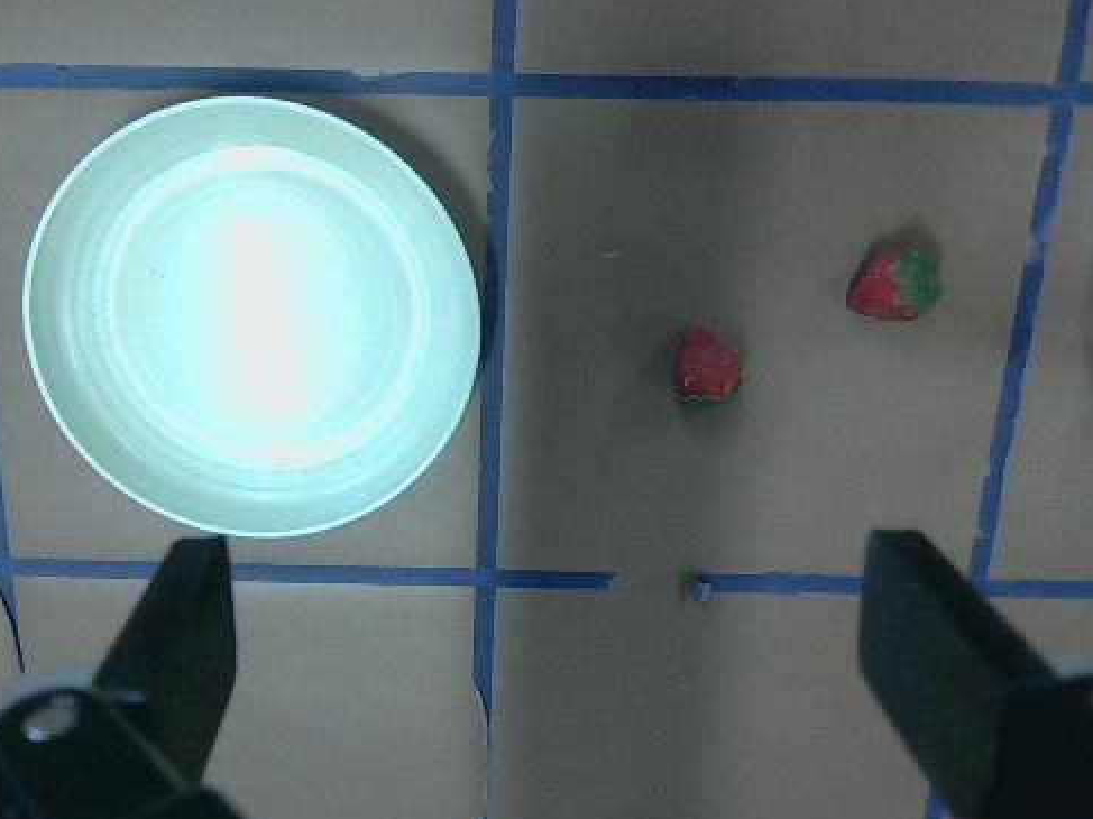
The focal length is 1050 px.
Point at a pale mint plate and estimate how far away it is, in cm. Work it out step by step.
Position in the image: (254, 313)
Edges: (89, 155), (412, 479)
Size in the image = sqrt((412 - 89)**2 + (479 - 155)**2) = 457 px
Physical size ~ 19.6 cm
Depth = focal length * physical size / size in the image = 1050 * 19.6 / 457 = 45.0 cm
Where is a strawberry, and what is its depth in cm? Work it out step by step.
Position in the image: (896, 281)
Edges: (894, 247), (894, 319)
Size in the image = 319 - 247 = 72 px
Physical size ~ 3.0 cm
Depth = focal length * physical size / size in the image = 1050 * 3.0 / 72 = 43.8 cm
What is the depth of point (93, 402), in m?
0.472
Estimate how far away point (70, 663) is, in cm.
52.9
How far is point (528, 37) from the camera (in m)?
0.440
